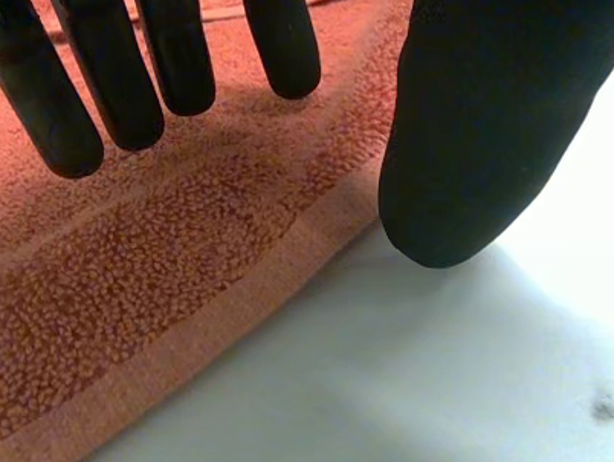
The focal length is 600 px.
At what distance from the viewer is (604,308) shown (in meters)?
0.118

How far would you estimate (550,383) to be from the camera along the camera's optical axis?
4.23 inches

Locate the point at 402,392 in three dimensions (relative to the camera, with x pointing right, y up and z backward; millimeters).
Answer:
(16, -28, -108)

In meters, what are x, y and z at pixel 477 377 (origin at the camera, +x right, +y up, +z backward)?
(0.029, -0.025, -0.109)

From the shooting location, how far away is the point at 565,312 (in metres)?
0.118

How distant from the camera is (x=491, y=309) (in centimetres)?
11.9

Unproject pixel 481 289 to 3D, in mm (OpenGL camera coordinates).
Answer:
(34, -11, -123)

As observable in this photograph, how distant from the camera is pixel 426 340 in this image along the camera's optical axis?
115 millimetres

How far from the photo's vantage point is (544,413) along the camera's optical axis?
0.339 ft

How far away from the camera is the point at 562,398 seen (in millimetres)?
105

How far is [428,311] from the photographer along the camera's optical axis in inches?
4.72

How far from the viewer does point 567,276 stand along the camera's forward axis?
4.88 inches
